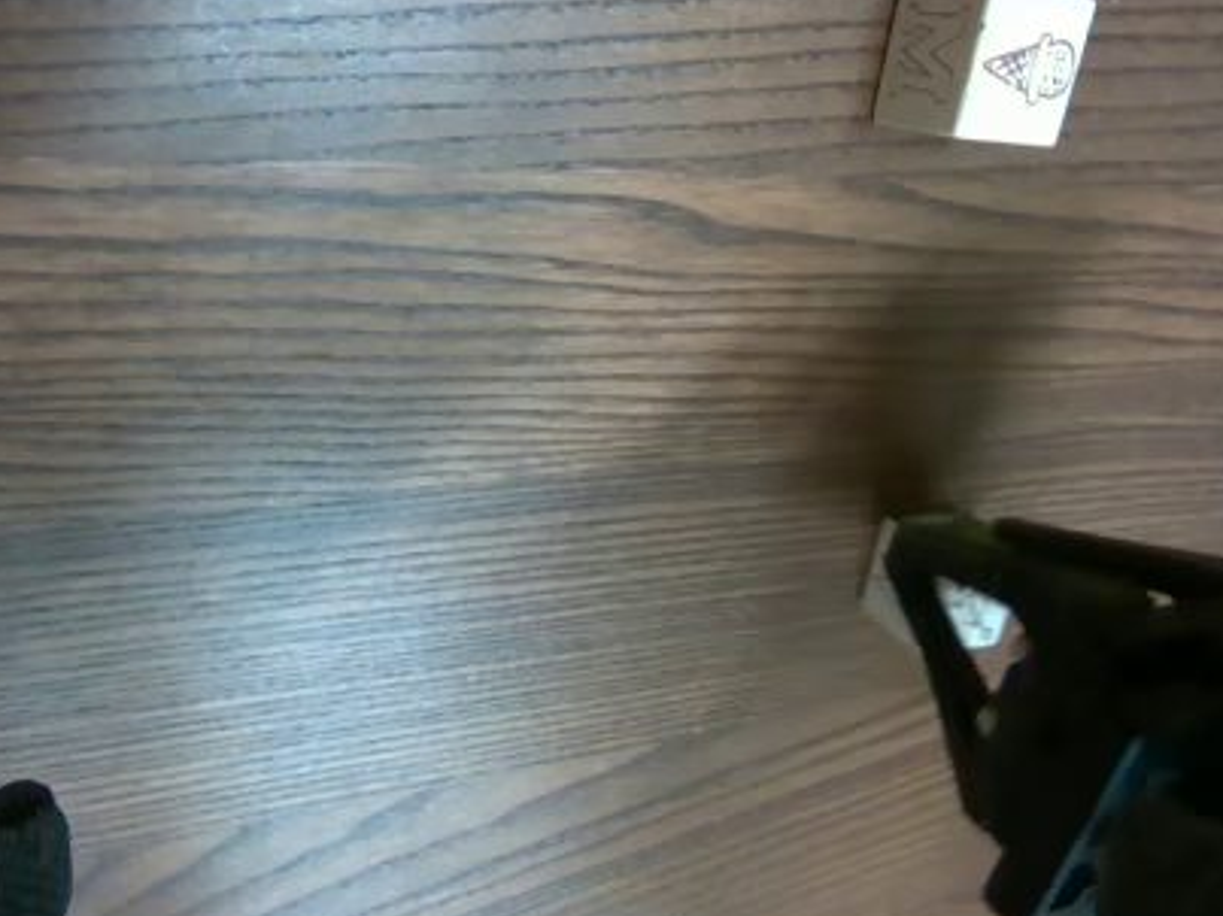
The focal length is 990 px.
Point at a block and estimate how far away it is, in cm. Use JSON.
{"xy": [984, 37], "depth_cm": 19.9}
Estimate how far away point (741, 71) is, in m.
0.214
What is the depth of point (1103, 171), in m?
0.263
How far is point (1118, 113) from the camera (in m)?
0.257
